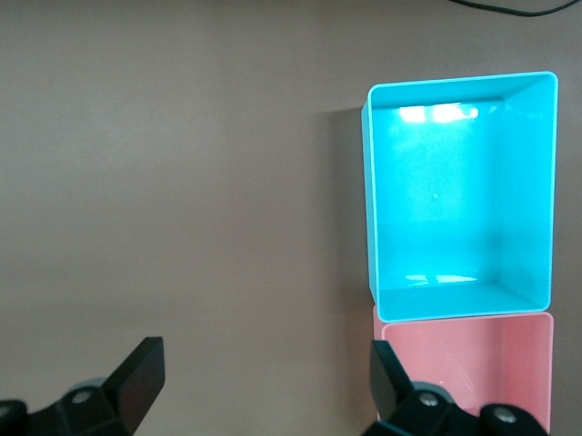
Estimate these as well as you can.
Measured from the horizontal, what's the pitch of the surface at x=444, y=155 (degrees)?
1
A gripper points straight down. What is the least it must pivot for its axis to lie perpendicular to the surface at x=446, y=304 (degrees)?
87
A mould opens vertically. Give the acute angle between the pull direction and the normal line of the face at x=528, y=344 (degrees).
84
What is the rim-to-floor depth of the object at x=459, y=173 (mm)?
98
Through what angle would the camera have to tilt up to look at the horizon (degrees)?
82
